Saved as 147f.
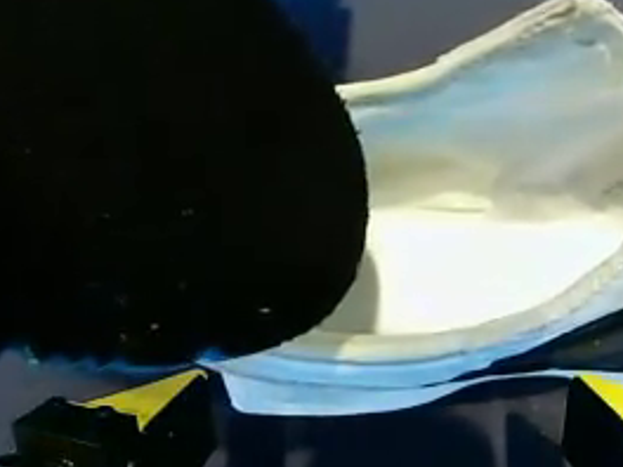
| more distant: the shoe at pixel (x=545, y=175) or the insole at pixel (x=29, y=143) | The shoe. |
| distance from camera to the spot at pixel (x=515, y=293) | 0.174 m. |
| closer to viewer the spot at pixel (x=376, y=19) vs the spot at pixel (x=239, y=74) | The spot at pixel (x=239, y=74). |
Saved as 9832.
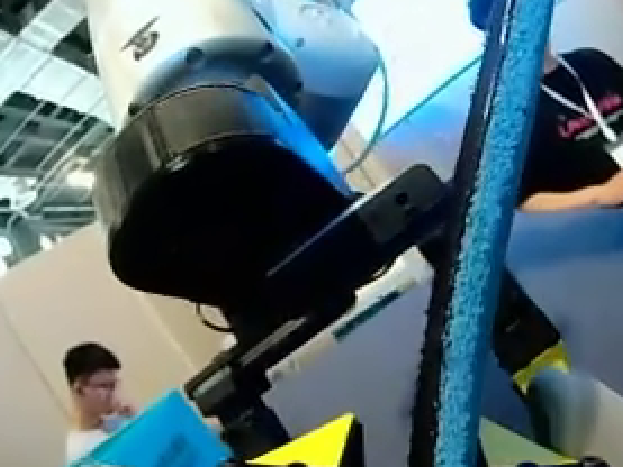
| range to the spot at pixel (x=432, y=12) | 1.659 m. |
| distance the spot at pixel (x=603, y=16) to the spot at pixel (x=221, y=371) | 2.516 m. |
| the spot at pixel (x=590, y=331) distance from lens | 0.321 m. |
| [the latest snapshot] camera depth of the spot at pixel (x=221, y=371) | 0.184 m. |
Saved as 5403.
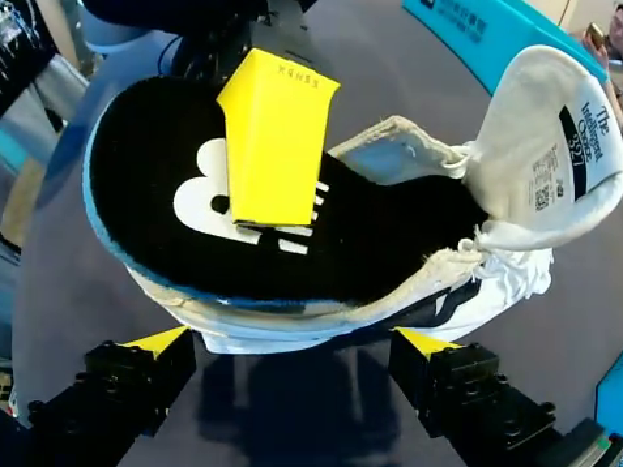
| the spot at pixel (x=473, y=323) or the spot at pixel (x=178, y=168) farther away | The spot at pixel (x=473, y=323). |
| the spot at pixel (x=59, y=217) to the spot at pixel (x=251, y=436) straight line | 0.290 m. |
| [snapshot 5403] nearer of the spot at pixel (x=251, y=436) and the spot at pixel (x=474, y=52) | The spot at pixel (x=251, y=436). |
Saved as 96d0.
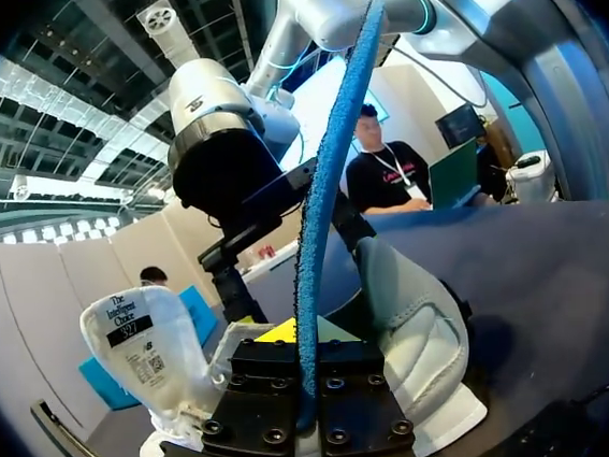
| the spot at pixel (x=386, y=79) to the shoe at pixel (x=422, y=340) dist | 2.798 m. |
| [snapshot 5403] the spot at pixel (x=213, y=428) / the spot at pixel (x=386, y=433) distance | 0.120 m. |
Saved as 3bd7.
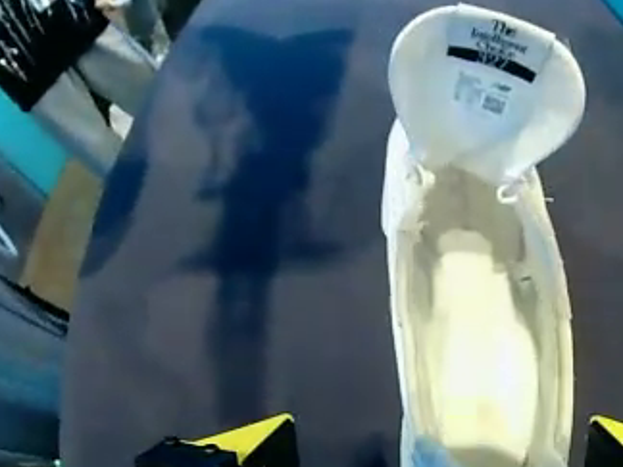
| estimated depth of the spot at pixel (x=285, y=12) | 0.536 m. |
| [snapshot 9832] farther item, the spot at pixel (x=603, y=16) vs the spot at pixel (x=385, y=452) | The spot at pixel (x=603, y=16). |
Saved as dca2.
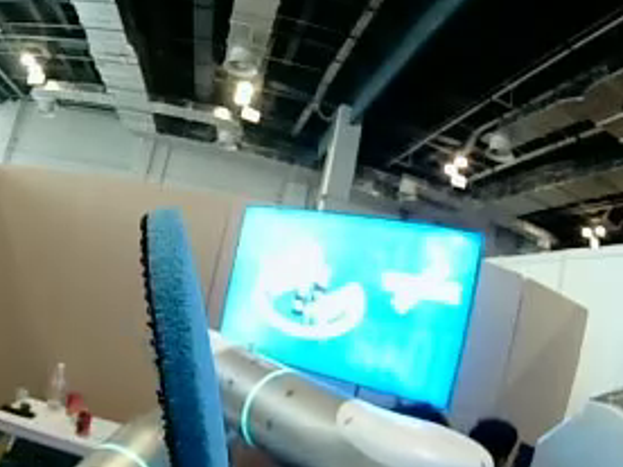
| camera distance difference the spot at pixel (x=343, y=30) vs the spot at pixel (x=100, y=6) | 0.844 m. |
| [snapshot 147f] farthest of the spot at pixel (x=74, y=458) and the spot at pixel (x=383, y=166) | The spot at pixel (x=383, y=166). |
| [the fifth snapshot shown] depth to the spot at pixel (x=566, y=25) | 0.356 m. |
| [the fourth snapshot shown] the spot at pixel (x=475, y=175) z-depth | 0.792 m. |
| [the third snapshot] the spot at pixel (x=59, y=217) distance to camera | 0.207 m. |
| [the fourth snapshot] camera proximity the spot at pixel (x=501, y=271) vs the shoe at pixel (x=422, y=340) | The shoe at pixel (x=422, y=340). |
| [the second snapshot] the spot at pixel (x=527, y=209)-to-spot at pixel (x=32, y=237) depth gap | 5.332 m. |
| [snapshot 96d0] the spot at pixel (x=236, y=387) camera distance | 0.061 m. |
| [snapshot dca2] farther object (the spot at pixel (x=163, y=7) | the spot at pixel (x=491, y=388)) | The spot at pixel (x=163, y=7). |
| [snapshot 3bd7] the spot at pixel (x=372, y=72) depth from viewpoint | 0.393 m. |
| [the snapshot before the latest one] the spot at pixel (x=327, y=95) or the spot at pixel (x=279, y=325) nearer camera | The spot at pixel (x=279, y=325). |
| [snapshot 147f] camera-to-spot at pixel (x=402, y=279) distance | 0.184 m. |
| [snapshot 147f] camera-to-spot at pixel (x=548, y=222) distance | 0.173 m. |
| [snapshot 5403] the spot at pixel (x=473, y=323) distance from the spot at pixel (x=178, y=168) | 0.180 m. |
